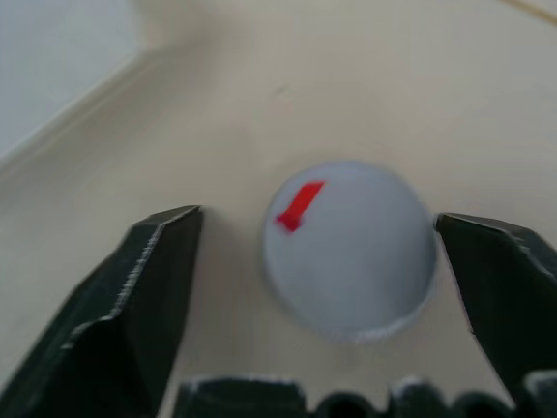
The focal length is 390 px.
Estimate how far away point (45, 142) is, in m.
0.116
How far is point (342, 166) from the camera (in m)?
0.106
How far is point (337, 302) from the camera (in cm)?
8.9
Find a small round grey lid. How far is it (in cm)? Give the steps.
Pixel: (350, 243)
Edges: (345, 162), (354, 341)
Span in the image = √((354 − 345)² + (341 − 162)²) = 179 px
Physical span ≈ 4.6 cm
Depth = focal length × physical span ÷ span in the image = 390 × 4.6 ÷ 179 = 10.0 cm
